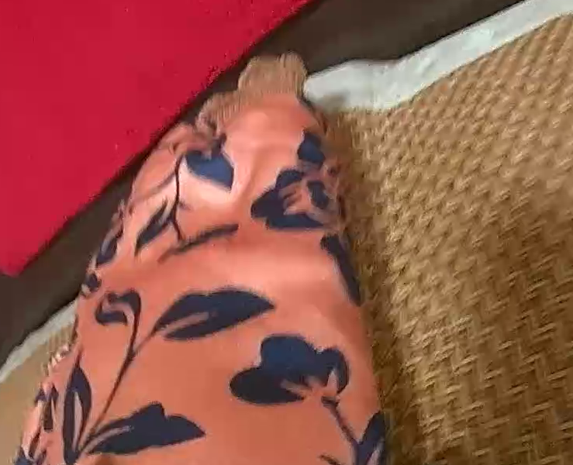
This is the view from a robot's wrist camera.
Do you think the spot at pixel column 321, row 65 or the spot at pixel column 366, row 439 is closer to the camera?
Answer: The spot at pixel column 366, row 439
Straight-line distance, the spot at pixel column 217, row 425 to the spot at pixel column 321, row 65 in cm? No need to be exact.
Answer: Approx. 26 cm
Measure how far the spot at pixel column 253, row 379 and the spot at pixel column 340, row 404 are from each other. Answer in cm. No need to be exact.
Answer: Approx. 2 cm
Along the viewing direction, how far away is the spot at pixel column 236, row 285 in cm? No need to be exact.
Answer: Approx. 13 cm
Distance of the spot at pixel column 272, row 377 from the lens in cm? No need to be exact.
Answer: Approx. 11 cm
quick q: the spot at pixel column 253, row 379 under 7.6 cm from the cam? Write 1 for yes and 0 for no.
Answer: 0
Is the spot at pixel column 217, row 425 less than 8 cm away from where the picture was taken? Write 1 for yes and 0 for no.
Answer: 0
